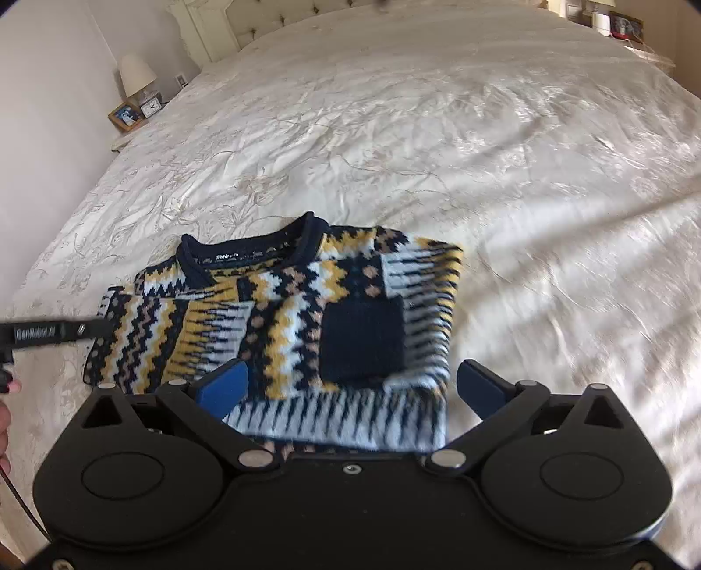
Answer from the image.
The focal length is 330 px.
- the sweater at x=280, y=316 depth: 0.269 m
- the bedspread at x=438, y=131 distance from viewpoint: 0.408 m
- distance the sweater at x=280, y=316 to the surface at x=116, y=379: 0.222 m
- lens-to-surface at x=132, y=67 distance: 1.103 m
